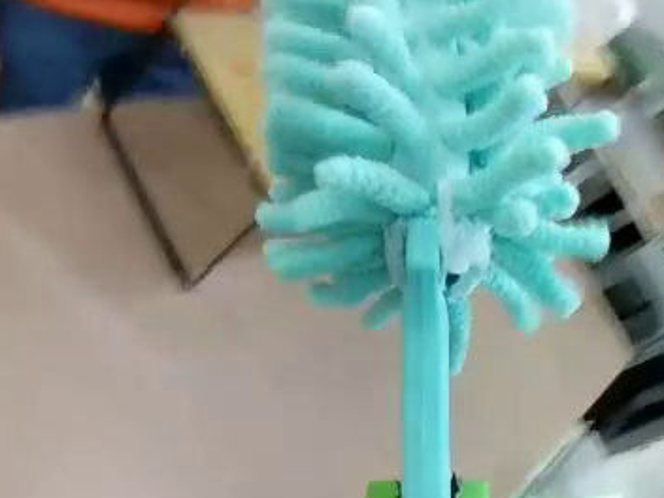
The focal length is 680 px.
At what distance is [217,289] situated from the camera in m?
0.668

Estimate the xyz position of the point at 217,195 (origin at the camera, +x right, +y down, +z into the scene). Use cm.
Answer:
(-12.3, -5.9, 73.1)

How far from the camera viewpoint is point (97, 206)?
62.7 centimetres

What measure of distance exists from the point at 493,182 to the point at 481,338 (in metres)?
0.788

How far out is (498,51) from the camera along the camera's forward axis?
0.134 m

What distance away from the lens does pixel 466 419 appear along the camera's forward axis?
0.797 metres

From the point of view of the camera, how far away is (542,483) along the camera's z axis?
3.409 ft

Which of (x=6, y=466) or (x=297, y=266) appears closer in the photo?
(x=297, y=266)

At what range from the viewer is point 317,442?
646 millimetres

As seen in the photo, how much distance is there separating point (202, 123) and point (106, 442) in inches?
15.44

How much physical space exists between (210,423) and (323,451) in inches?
4.84

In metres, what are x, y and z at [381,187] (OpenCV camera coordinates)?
(0.009, -0.012, 0.131)

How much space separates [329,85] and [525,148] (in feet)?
0.135

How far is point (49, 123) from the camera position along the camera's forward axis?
63.6 cm

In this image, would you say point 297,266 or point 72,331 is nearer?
point 297,266

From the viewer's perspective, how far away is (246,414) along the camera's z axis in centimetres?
61.3

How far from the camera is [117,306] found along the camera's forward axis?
1.929 ft

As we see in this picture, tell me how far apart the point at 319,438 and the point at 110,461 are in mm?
217

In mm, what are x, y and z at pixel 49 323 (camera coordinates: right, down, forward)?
(-237, 56, 539)

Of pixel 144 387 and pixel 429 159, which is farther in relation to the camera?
pixel 144 387

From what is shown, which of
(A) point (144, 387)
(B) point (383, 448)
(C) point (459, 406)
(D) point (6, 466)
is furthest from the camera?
(C) point (459, 406)

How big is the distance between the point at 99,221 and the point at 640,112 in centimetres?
227.3

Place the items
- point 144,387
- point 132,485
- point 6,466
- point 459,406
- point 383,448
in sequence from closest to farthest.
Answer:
point 6,466 < point 132,485 < point 144,387 < point 383,448 < point 459,406
